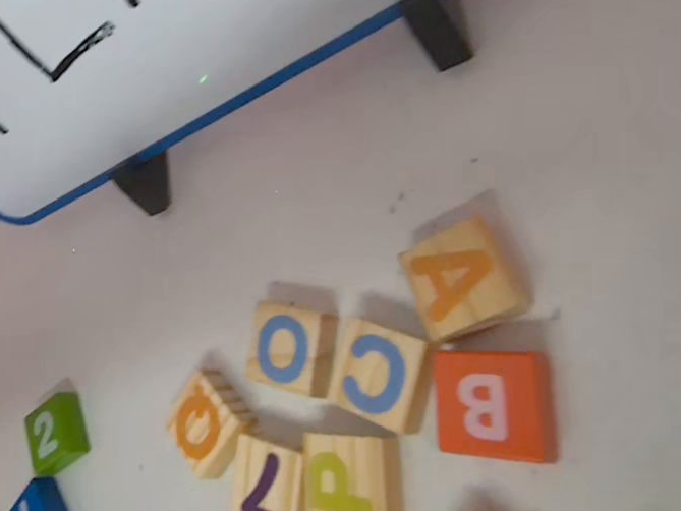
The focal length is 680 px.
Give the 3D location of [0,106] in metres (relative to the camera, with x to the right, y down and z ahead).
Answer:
(-0.166, -0.068, 0.303)

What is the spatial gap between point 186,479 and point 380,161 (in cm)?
15.6

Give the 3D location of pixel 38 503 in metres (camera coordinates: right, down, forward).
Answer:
(-0.156, 0.120, 0.336)

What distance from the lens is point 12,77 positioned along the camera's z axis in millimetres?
291

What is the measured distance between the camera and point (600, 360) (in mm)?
244

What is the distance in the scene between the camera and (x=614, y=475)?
0.778ft

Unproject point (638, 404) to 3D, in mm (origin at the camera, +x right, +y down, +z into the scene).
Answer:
(80, 39, 238)

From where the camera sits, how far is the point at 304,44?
0.276 metres

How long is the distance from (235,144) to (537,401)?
16.8 centimetres

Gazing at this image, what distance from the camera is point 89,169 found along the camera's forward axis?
33.0 centimetres

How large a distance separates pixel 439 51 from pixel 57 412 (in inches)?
9.65

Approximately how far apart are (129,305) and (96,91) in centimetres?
10.8

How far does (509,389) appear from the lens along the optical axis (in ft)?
0.789

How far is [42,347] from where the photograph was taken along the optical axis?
375mm

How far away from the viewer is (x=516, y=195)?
26.4 cm

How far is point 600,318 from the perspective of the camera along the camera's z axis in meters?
0.246
